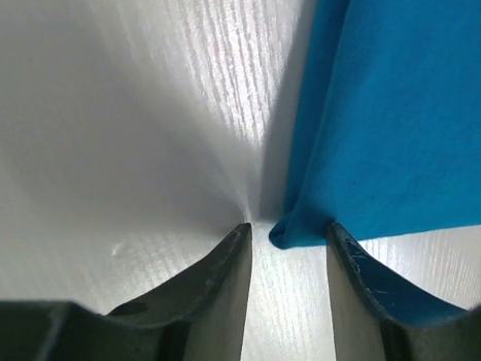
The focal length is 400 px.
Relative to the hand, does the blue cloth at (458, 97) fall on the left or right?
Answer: Right.
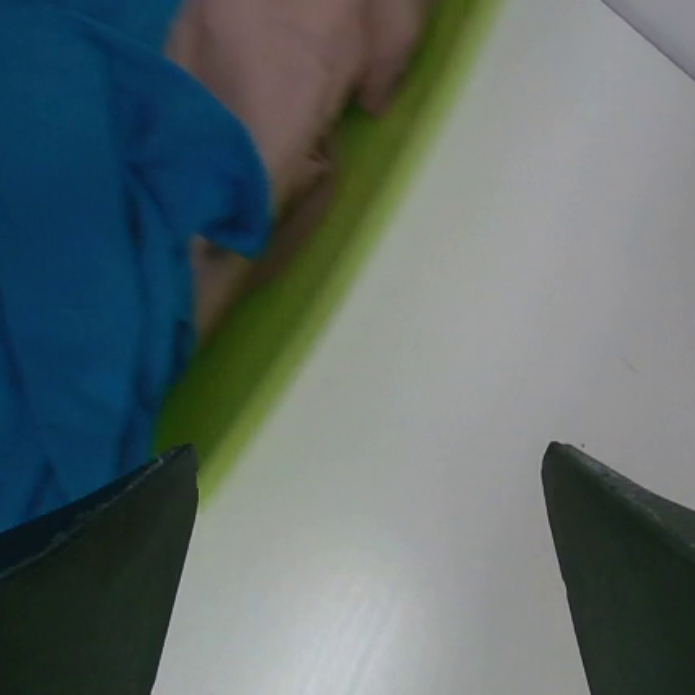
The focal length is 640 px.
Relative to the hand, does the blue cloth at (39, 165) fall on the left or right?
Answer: Left.
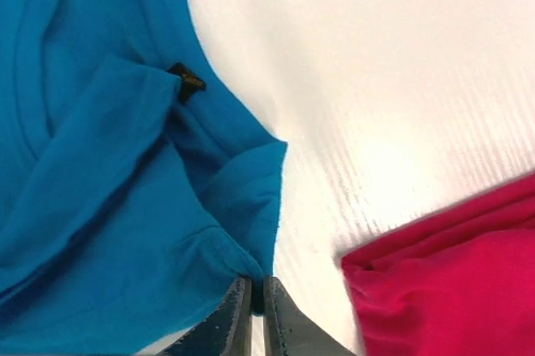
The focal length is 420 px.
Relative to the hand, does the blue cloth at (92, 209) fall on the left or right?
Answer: Left.
